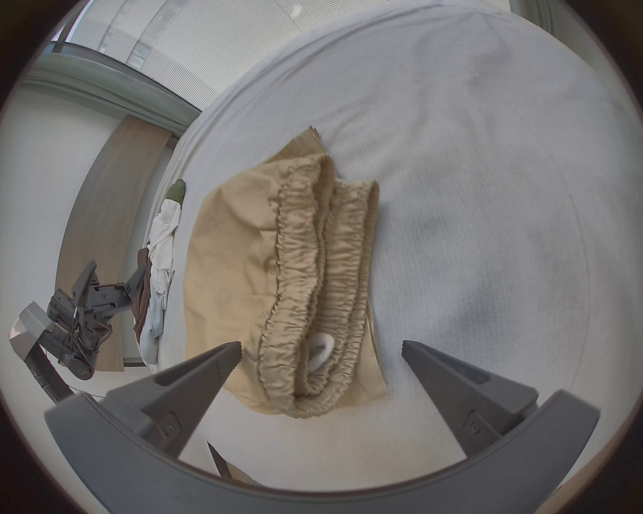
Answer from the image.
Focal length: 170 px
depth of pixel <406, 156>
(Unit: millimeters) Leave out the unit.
112
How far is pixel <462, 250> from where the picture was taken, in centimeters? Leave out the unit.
8.5
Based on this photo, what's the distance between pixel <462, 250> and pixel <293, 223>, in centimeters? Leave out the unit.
10.2
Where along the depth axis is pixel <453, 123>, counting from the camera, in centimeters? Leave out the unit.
9.4
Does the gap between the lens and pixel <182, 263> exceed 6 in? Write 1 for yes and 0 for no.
1
